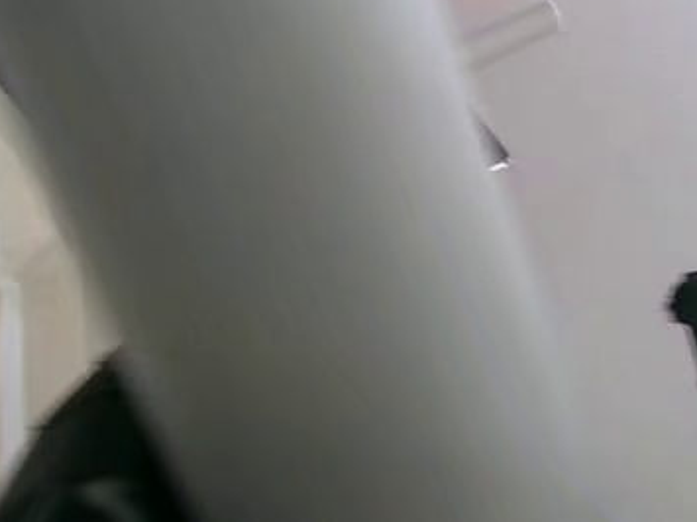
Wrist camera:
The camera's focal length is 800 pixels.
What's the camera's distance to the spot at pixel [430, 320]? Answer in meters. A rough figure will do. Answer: Its depth is about 0.06 meters.
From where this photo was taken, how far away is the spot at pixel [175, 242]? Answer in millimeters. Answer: 62 millimeters from the camera.
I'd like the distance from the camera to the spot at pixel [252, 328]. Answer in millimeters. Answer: Approximately 62 millimeters.
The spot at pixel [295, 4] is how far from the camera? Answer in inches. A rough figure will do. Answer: About 2 inches from the camera.
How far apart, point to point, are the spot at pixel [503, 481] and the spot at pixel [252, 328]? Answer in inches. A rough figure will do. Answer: Close to 1 inch.
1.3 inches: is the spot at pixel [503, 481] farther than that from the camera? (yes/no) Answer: yes
